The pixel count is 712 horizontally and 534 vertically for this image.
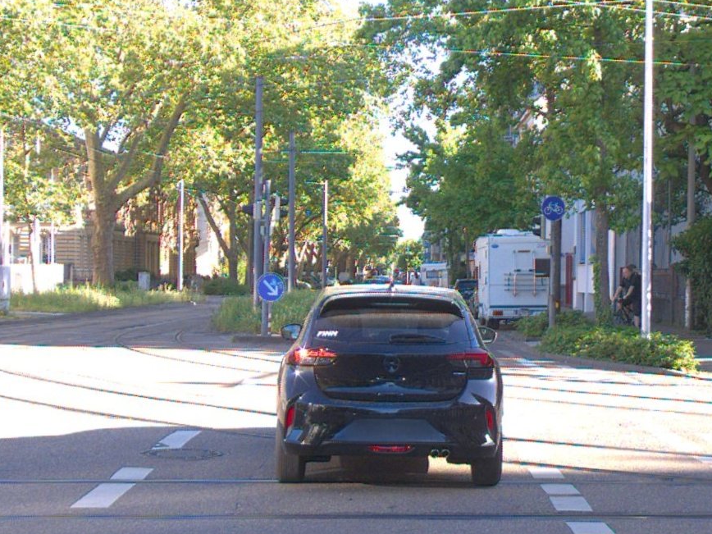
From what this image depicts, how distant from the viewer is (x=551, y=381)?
19.1m

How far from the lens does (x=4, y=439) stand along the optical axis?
1259cm

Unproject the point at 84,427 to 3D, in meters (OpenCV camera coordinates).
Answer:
(-2.74, 1.54, 13.53)

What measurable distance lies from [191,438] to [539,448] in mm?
3272

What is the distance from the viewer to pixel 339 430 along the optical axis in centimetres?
889

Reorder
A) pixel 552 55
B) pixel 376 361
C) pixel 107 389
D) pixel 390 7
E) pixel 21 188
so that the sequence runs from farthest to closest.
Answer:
pixel 21 188 → pixel 390 7 → pixel 552 55 → pixel 107 389 → pixel 376 361

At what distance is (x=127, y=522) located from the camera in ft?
27.8

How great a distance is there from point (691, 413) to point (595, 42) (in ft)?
46.9

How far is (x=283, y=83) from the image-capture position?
5859cm

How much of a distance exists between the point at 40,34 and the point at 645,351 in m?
21.7

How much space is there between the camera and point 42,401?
1657cm

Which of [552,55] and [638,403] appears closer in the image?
[638,403]

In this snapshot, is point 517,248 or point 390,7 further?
point 517,248

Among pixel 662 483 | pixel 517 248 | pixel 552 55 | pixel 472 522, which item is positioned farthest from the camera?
pixel 517 248

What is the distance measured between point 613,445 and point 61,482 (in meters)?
5.06

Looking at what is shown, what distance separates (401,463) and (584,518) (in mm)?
1261

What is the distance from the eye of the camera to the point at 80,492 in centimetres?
963

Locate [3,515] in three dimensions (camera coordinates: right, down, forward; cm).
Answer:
(-230, 155, 881)

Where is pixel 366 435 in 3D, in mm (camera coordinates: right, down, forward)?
(71, 1085, 8959)

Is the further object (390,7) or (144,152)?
(144,152)

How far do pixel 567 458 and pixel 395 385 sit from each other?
2958 mm

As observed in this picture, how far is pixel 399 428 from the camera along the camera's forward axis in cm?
893

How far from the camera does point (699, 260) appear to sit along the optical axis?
33.0 meters
